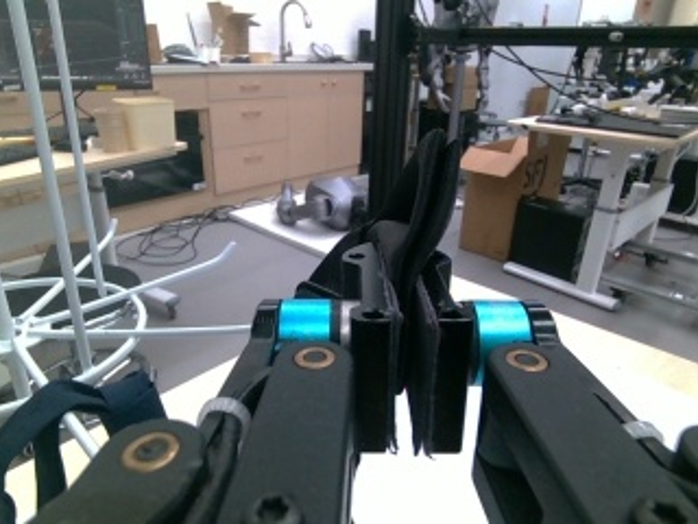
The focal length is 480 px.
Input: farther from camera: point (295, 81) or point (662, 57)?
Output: Point (295, 81).
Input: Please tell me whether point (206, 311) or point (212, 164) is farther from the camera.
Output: Point (212, 164).
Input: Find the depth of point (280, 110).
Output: 298 centimetres.
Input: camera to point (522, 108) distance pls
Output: 452 centimetres.
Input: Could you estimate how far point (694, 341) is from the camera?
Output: 172 centimetres.
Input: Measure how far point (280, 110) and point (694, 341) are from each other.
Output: 245 centimetres.
